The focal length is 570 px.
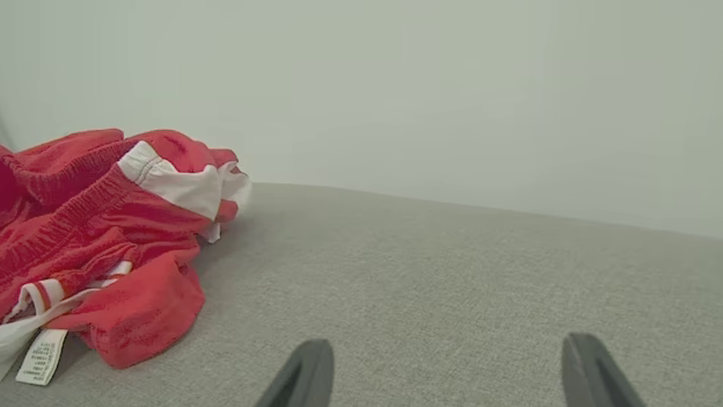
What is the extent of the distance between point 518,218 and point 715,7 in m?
0.27

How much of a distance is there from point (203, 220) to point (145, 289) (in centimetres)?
8.2

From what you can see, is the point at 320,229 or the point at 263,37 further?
the point at 263,37

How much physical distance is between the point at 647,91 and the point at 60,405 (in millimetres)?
543

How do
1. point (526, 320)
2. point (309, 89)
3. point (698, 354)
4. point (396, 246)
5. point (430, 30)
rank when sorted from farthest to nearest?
point (309, 89), point (430, 30), point (396, 246), point (526, 320), point (698, 354)

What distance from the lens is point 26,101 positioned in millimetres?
1236

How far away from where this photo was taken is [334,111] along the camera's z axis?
79.6 centimetres

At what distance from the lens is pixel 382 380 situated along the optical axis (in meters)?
0.26

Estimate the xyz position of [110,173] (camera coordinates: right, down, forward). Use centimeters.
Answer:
(-14.6, -1.6, 36.5)

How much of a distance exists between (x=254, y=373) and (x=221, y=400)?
0.02 metres

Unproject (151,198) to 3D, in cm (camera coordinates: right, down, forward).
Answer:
(-12.7, -0.1, 37.4)

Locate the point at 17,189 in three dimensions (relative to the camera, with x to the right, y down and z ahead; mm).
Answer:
(-213, -7, 391)

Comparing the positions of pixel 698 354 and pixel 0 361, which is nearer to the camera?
pixel 698 354

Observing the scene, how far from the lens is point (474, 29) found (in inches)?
25.30

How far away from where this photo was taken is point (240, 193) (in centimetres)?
46.8

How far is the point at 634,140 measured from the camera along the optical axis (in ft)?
1.87

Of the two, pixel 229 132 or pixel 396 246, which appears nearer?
pixel 396 246

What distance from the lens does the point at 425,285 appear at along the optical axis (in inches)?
13.39

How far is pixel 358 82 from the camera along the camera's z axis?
29.81 inches

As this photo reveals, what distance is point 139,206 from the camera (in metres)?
0.37

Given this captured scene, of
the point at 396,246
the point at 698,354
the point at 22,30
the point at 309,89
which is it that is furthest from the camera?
the point at 22,30

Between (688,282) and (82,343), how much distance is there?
1.152 feet

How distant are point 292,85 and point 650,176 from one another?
0.48 m
